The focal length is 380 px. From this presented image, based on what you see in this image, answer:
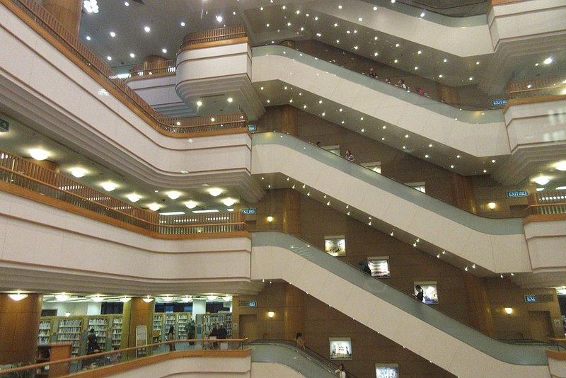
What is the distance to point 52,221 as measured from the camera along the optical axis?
29.9 feet

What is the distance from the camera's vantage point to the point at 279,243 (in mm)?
14031

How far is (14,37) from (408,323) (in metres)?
12.8

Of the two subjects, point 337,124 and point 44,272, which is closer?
point 44,272

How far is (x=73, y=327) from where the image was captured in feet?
53.4

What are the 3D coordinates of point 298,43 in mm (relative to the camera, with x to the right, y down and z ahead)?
(752, -7188, 18672)

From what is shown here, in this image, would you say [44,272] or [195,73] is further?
[195,73]

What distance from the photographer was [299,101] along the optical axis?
17078 millimetres

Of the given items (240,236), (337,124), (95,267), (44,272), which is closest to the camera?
(44,272)

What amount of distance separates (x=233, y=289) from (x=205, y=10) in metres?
12.6

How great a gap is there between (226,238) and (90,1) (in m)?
12.6

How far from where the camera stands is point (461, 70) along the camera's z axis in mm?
15578

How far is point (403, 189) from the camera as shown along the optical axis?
1318 cm

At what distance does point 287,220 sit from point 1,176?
35.0 ft

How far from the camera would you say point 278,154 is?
1525 centimetres

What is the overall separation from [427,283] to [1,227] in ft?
46.3

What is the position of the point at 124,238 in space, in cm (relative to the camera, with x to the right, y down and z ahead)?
(-501, 158, 1197)

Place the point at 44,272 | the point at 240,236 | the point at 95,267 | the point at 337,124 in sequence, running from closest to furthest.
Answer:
1. the point at 44,272
2. the point at 95,267
3. the point at 240,236
4. the point at 337,124

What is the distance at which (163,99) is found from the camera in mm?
18656

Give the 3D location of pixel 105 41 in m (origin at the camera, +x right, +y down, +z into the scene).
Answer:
(-9.30, -7.71, 19.73)

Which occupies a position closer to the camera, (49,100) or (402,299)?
(49,100)

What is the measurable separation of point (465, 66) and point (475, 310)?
957 centimetres

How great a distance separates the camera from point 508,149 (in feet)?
42.7
